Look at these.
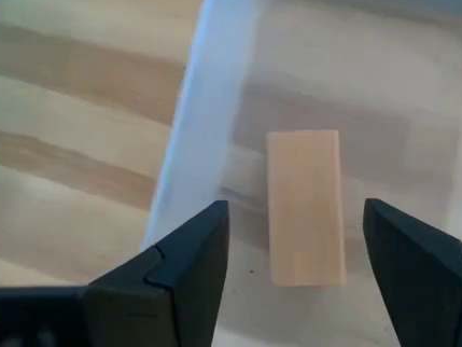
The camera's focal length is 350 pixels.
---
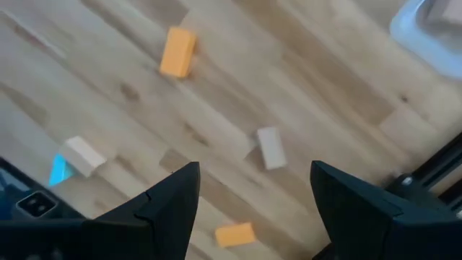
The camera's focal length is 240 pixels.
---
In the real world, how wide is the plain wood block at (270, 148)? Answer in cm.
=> Just about 3.1 centimeters.
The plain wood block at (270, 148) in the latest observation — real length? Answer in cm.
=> Best guess, 6.3 centimeters.
